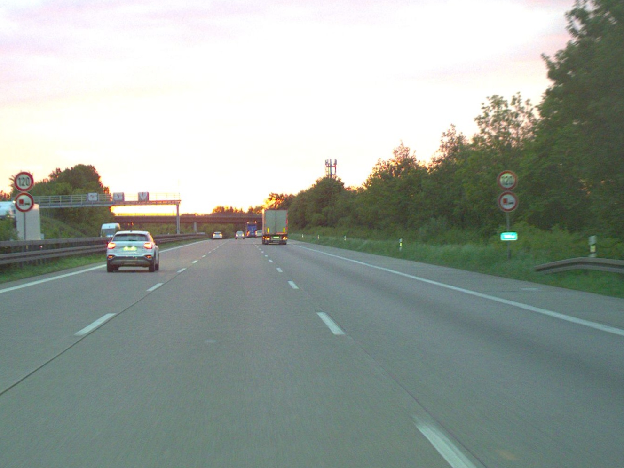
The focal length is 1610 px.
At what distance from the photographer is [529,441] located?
11.8 metres

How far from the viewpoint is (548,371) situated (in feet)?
57.8

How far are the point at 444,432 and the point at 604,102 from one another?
39.8m

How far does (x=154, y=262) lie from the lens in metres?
56.3

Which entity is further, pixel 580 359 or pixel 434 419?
pixel 580 359

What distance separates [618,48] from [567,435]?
129ft

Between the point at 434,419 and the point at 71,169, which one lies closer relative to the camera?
the point at 434,419

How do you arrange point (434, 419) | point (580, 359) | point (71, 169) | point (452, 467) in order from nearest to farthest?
point (452, 467) < point (434, 419) < point (580, 359) < point (71, 169)

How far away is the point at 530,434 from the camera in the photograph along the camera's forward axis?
12.3 m

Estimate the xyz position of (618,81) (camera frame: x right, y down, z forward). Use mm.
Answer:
(9843, -4872, 52135)

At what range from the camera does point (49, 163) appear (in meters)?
58.8

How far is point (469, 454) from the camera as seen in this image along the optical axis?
437 inches

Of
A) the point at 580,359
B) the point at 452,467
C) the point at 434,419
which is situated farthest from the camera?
the point at 580,359

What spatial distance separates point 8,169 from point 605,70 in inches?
851

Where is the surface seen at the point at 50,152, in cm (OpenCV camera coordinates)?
(-960, -296, 5876)

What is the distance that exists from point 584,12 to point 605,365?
125ft

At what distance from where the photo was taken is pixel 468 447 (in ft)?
37.6

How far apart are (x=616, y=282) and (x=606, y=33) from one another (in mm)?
17384

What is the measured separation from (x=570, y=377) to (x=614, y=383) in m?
0.69

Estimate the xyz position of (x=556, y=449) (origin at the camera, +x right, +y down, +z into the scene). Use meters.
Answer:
(1.71, 1.50, 11.36)

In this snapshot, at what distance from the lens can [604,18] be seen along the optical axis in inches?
2221

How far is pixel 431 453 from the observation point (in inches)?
437
